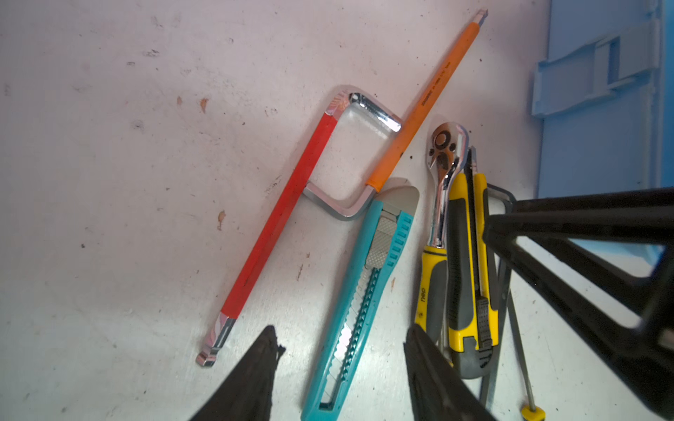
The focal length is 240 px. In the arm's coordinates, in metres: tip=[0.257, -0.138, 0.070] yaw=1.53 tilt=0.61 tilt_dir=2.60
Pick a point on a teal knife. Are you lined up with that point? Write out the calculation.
Teal knife: pixel (367, 278)
Where the gripper would land if lowered straight down: (306, 297)
Gap right in the picture ≈ 0.038 m
Gap up in the picture ≈ 0.012 m
Picture right, in the arm's axes = (cos(yaw), sin(yaw)) = (cos(1.53), sin(1.53)) = (0.041, 0.999)
Picture up, in the arm's axes = (-sin(yaw), cos(yaw)) = (-0.999, 0.041)
Move = gap right · picture right + gap up · picture up = 0.038 · (0.041, 0.999) + 0.012 · (-0.999, 0.041) = (-0.010, 0.038) m
Goal = tip + move = (0.257, -0.138) + (-0.010, 0.038) = (0.247, -0.100) m
Distance to move = √((-0.010)² + 0.038²) = 0.039 m
Lined up (within 0.02 m)? 0.039 ≥ 0.02, so no
